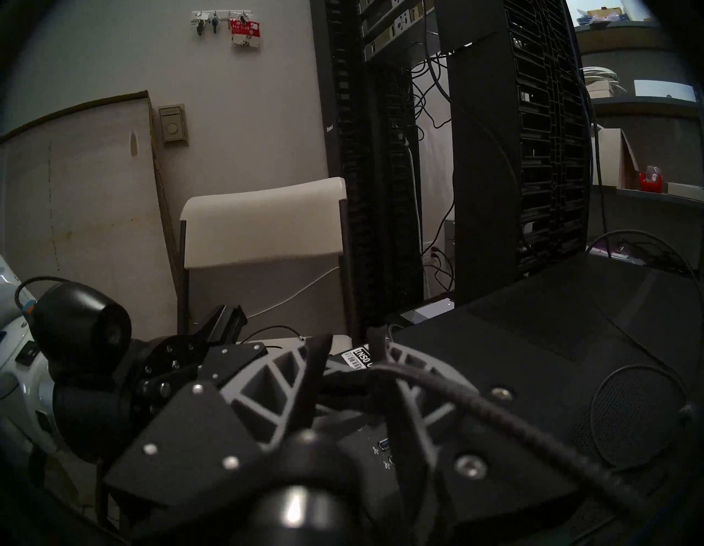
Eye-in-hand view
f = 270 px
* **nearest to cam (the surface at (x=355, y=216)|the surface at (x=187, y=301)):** The surface at (x=187, y=301).
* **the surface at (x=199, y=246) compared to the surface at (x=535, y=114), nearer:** The surface at (x=535, y=114).
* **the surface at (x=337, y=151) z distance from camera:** 0.947m.
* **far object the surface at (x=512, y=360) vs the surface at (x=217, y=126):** The surface at (x=217, y=126).
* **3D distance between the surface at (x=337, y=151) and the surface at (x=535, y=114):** 0.680m.
